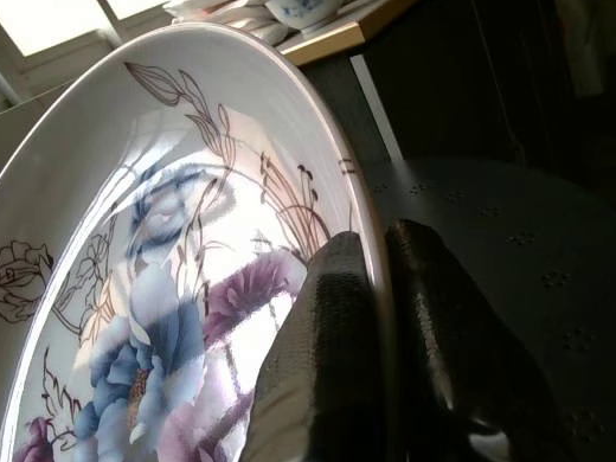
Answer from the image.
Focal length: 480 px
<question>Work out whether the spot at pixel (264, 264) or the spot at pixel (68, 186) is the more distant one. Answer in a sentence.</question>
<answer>The spot at pixel (68, 186) is further.</answer>
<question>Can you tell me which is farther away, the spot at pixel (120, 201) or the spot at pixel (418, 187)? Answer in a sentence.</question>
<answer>The spot at pixel (418, 187) is further.</answer>
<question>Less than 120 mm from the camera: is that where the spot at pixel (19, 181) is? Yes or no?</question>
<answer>no</answer>
